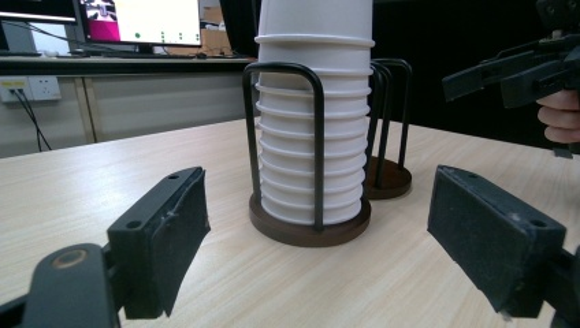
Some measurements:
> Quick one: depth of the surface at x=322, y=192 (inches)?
Its depth is about 8.2 inches.
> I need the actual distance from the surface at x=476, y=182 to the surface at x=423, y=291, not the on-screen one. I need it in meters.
It's about 0.135 meters.
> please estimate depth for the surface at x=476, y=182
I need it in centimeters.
Around 7.4 centimeters.
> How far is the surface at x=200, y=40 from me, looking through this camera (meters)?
Close to 1.859 meters.
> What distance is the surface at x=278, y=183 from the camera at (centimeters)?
22.3 centimeters from the camera.
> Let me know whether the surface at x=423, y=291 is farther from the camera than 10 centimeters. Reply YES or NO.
YES
